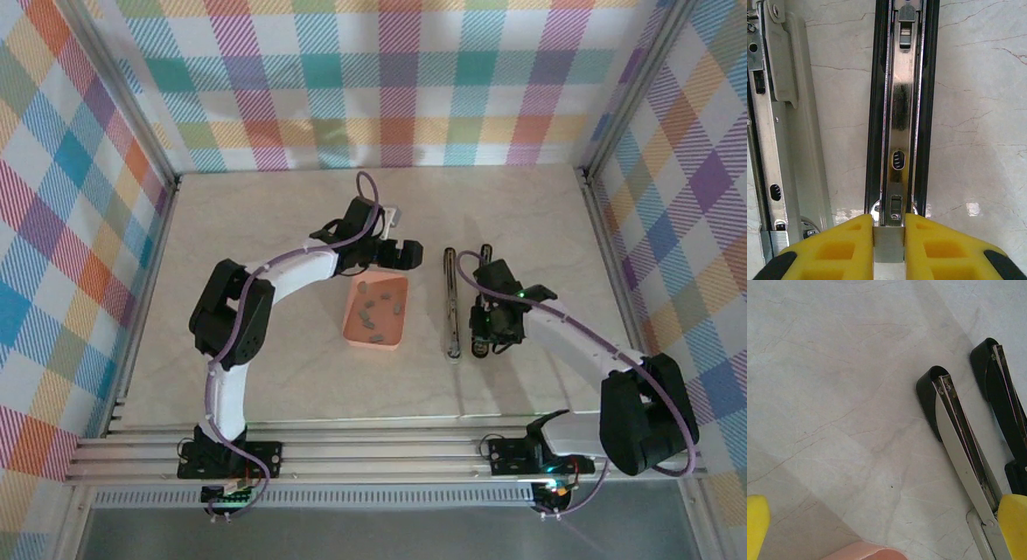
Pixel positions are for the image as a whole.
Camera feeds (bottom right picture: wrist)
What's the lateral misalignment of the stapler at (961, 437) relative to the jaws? 6.8 cm to the right.
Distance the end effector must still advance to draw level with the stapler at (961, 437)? Approximately 10.3 cm.
